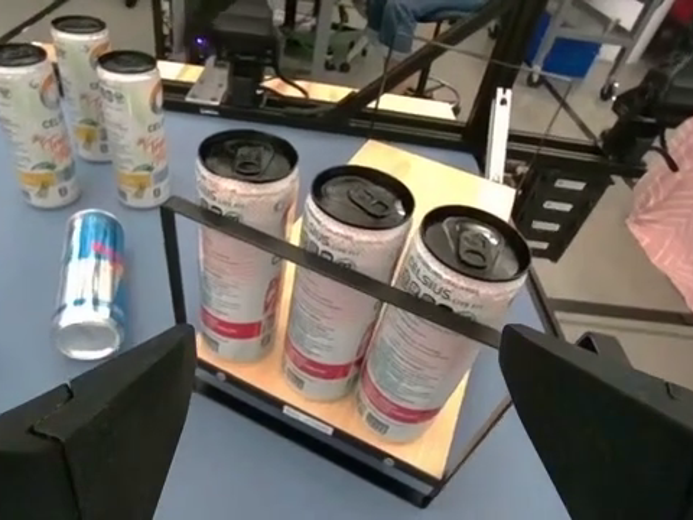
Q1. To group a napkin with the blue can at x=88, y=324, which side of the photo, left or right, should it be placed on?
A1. left

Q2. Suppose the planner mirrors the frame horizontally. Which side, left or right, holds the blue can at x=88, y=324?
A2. right

